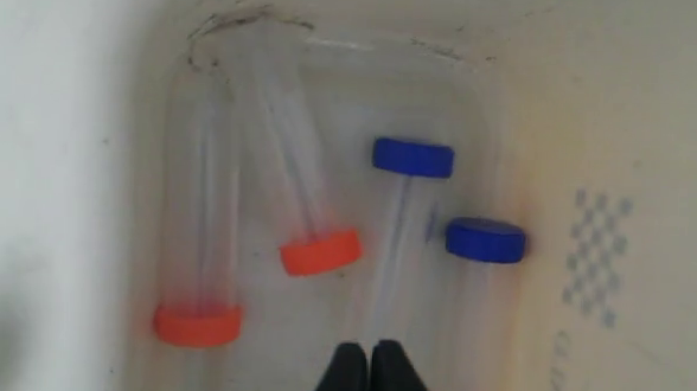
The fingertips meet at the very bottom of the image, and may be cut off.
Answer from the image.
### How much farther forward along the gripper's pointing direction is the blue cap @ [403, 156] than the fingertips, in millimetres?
144 mm forward.

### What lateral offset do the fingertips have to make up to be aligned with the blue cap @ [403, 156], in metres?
About 0.015 m to the right.

